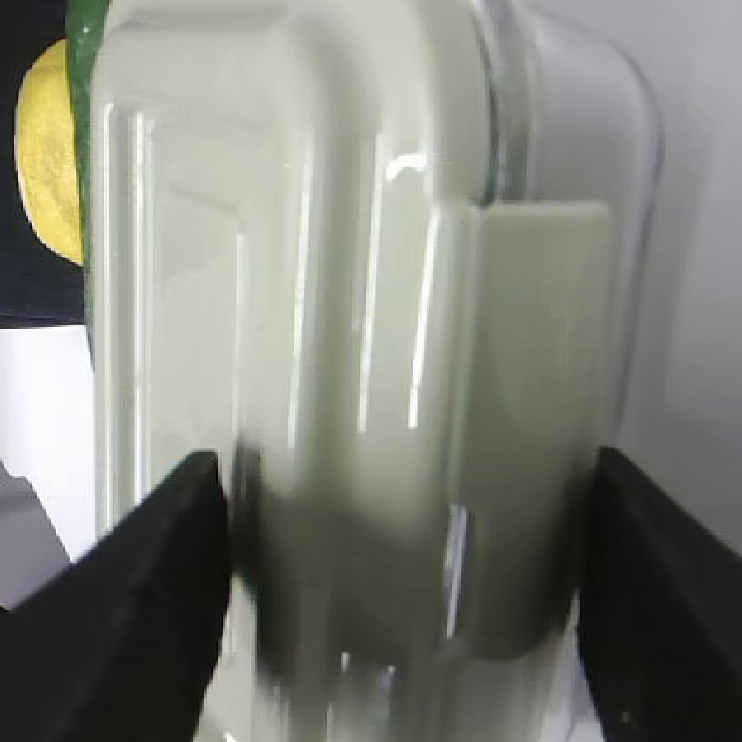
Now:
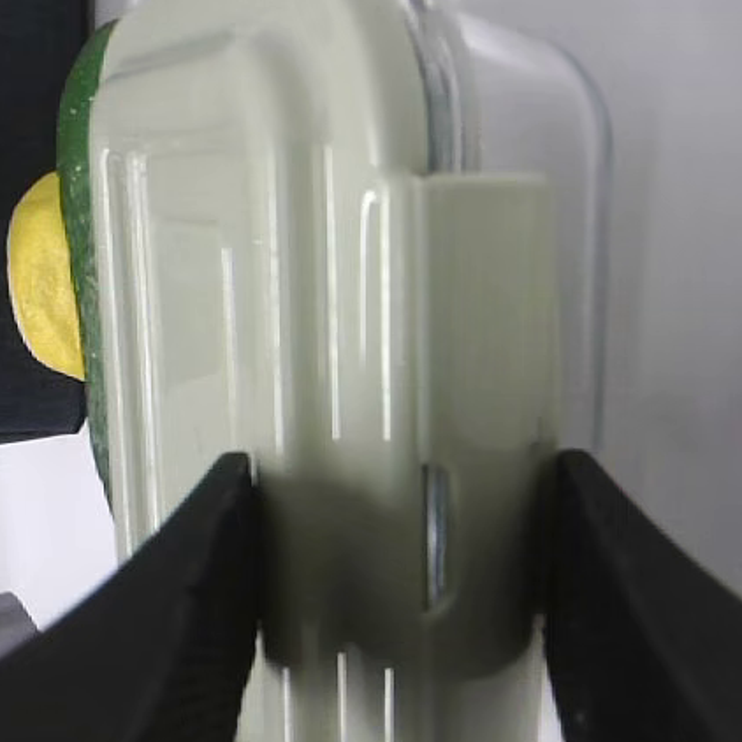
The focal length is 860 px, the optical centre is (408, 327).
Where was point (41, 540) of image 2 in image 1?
[55, 429]
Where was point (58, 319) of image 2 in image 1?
[64, 199]
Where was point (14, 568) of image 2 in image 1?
[27, 456]
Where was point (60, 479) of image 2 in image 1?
[74, 374]
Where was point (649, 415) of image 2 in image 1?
[701, 358]
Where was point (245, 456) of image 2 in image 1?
moved
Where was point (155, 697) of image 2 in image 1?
on the gripper
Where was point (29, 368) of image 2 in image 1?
[41, 251]
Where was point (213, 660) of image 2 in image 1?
on the gripper
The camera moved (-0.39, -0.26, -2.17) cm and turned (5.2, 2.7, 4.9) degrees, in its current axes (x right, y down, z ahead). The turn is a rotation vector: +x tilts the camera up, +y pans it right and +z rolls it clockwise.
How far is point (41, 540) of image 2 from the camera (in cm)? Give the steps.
Same point in image 1: (55, 429)
Lens distortion: small
Without the rotation = (55, 429) rotated by (-5.2, -2.7, -4.9) degrees = (14, 545)
Disparity in x = 14 - 41 = -27 px
Pixels from centre = 14 - 408 = -394 px
Depth = (focal length * move right - pixels from centre * move ahead) / disparity = (860 * (-0.39) - (-394) * (-2.17)) / (-27) = (-335.4 - 854.98) / (-27) = -1190.38 / (-27) = 44.1 cm
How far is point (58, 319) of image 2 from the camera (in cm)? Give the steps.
Same point in image 1: (64, 199)
Lens distortion: small
Without the rotation = (64, 199) rotated by (-5.2, -2.7, -4.9) degrees = (12, 308)
Disparity in x = 12 - 58 = -46 px
Pixels from centre = 12 - 408 = -396 px
Depth = (focal length * move right - pixels from centre * move ahead) / disparity = (860 * (-0.39) - (-396) * (-2.17)) / (-46) = (-335.4 - 859.32) / (-46) = -1194.72 / (-46) = 26.0 cm
